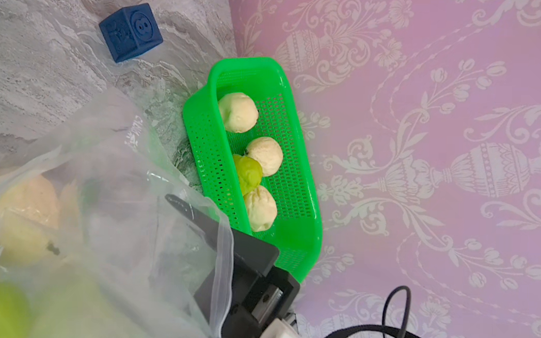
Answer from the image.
<question>Which is further into the scene, the spot at column 291, row 177 or the spot at column 250, row 168?</question>
<answer>the spot at column 291, row 177</answer>
<question>Guess how far the spot at column 413, row 211 is from the lens.</question>
<answer>68.3 centimeters</answer>
<question>How far is the spot at column 263, row 155 from me, looking through this camera?</question>
<answer>65.9 centimeters</answer>
<question>Let me know the depth of the spot at column 472, row 36.</question>
<answer>62.0 centimeters</answer>
<question>At what distance from the camera does the spot at column 534, row 71 appear?</question>
<answer>59.1 centimeters</answer>
<question>For this image, determine the depth of the spot at column 421, row 51.</question>
<answer>65.3 centimeters</answer>
